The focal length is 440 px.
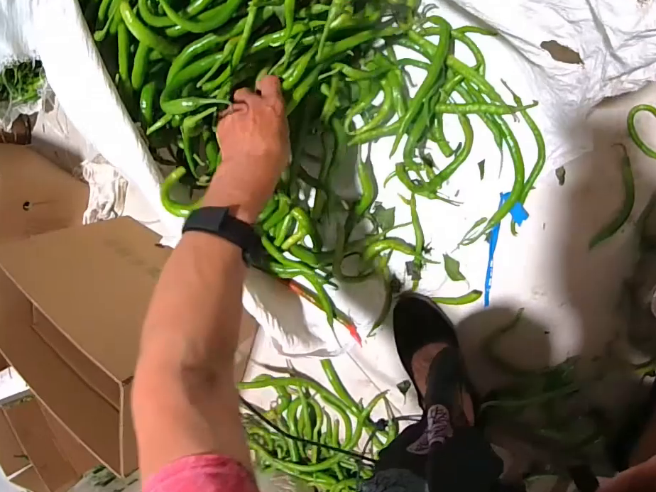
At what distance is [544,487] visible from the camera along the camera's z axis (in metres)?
0.583

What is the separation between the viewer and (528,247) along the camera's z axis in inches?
21.79

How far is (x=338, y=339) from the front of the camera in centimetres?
66.9

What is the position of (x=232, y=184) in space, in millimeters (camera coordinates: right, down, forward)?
(-85, -53, 380)

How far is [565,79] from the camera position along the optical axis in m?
0.374

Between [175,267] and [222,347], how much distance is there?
7.2 cm

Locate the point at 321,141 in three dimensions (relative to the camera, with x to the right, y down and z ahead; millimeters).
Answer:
(-10, -139, 576)

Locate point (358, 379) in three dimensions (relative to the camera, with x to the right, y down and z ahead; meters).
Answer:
(0.045, 0.218, 0.686)

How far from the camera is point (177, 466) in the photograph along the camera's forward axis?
234 millimetres

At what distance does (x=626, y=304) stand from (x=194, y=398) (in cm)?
55.7

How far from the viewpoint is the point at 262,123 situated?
0.425 metres

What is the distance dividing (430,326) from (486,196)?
203 millimetres

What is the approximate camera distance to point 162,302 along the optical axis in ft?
1.015

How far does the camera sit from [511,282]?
22.50 inches

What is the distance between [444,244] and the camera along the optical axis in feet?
1.913

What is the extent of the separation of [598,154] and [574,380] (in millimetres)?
331
